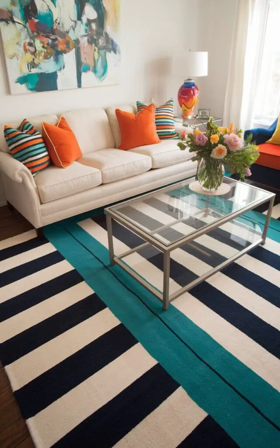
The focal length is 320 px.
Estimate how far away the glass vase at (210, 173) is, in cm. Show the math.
Endpoints: (209, 159), (209, 192)
True size: about 24.3 cm
Size in the image = 192 - 159 = 33 px
Depth = focal length * true size / size in the image = 320 * 24.3 / 33 = 235.6 cm
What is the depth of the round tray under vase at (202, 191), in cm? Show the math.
Endpoints: (188, 187), (230, 189)
True size: about 33.0 cm
Size in the image = sqrt((230 - 188)^2 + (189 - 187)^2) = 42 px
Depth = focal length * true size / size in the image = 320 * 33.0 / 42 = 251.4 cm
